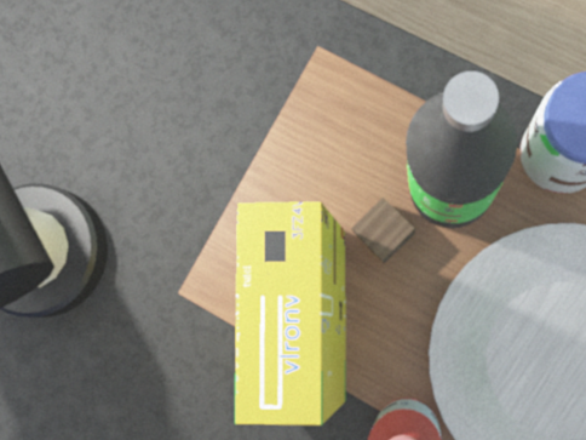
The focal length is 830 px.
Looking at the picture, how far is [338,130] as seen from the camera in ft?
2.53

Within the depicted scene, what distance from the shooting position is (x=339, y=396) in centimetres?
68.4

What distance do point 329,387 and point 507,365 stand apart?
190 millimetres

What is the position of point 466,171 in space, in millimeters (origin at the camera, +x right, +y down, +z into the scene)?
(113, -31, 533)

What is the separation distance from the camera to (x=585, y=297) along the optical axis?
0.71m

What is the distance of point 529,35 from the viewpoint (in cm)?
149.8

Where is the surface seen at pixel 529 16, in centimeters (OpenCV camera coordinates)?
(43.4, -37.3, 150.2)

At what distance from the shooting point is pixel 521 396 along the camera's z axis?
71.2 cm

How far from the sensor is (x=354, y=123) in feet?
2.52

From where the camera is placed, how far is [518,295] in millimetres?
723

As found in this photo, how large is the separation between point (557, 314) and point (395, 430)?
209 mm

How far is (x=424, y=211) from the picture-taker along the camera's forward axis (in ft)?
2.30

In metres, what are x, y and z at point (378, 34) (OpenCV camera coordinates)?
(0.080, -0.174, 0.777)

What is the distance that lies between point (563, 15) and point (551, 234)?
91.4cm

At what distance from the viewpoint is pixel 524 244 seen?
714 millimetres
